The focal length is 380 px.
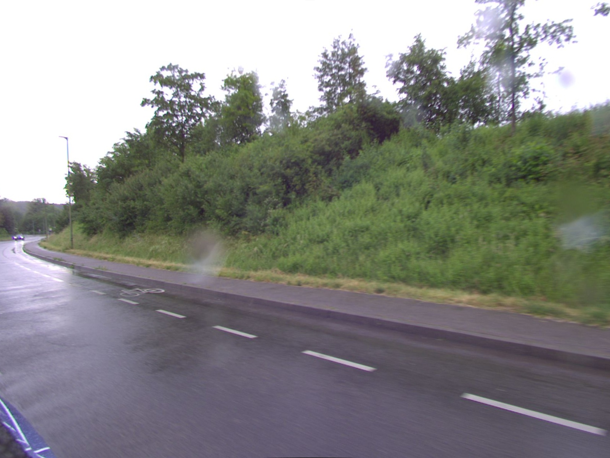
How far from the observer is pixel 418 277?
8456 millimetres

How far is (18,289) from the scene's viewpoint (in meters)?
10.9

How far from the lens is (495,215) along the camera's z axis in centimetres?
917

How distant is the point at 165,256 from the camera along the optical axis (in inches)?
670

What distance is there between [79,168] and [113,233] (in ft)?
108

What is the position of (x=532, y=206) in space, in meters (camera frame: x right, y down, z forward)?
(5.51, -0.53, 9.11)

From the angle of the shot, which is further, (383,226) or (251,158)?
(251,158)

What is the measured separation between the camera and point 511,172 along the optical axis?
35.0ft

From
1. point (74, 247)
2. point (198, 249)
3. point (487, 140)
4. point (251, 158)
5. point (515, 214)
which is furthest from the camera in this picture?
point (74, 247)

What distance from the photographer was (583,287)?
6.43 metres

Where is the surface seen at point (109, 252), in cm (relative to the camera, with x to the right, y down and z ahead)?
(-1119, 133, 2211)

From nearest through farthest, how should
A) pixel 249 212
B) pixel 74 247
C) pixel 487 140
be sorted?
pixel 487 140 → pixel 249 212 → pixel 74 247

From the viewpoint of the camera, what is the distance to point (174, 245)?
18034mm

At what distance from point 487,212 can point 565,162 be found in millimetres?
2703

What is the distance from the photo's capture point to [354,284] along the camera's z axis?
27.9 feet

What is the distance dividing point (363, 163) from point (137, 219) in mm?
14272

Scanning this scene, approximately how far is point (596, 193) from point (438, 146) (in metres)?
7.40

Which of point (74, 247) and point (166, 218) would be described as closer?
point (166, 218)

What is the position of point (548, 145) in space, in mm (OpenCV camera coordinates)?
(6899, -2285, 10616)

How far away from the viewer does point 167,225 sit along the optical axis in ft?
66.8

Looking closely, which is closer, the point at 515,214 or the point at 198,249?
the point at 515,214

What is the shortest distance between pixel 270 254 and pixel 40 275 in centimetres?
892

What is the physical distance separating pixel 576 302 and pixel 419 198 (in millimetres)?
5565
